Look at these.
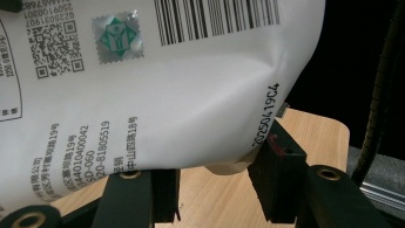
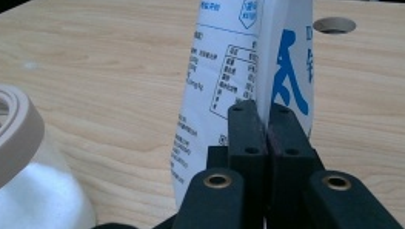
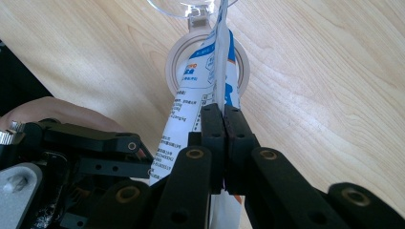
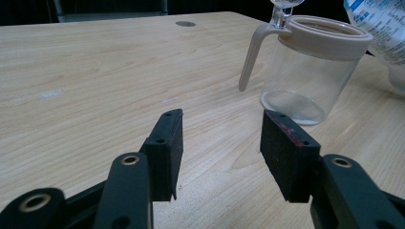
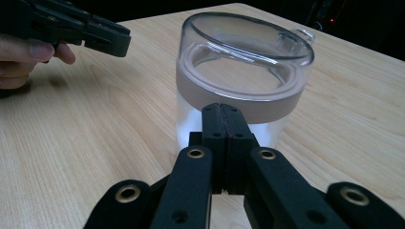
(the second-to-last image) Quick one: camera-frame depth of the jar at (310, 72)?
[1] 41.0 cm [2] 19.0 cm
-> 2
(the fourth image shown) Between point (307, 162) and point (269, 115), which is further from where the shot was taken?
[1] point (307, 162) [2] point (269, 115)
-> 2
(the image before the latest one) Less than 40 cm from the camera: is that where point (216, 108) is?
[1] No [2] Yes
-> 2
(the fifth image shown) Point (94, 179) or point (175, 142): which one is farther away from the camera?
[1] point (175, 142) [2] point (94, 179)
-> 1
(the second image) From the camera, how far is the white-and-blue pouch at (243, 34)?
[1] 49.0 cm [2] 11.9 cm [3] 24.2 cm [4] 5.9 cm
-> 2
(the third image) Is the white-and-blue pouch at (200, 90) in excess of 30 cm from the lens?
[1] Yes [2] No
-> 2
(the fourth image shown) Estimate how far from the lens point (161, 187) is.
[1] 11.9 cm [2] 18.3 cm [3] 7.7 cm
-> 3
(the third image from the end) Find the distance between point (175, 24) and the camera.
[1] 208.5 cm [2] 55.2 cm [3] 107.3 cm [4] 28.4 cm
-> 4
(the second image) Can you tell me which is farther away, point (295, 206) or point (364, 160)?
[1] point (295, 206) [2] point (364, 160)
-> 2
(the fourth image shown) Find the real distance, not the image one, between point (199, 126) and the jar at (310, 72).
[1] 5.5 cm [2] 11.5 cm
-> 2
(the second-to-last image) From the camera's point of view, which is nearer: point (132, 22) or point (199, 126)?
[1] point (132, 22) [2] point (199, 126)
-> 2
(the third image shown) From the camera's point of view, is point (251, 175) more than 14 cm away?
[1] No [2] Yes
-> 1
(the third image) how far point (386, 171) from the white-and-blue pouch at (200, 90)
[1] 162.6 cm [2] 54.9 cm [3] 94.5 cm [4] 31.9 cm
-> 4
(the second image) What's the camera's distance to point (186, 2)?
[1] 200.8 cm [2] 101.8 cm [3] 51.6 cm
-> 3
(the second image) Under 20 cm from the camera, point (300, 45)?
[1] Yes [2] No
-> 1
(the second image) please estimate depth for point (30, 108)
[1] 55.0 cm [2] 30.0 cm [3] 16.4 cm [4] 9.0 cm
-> 3
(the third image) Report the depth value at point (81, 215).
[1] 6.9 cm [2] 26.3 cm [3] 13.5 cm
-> 3
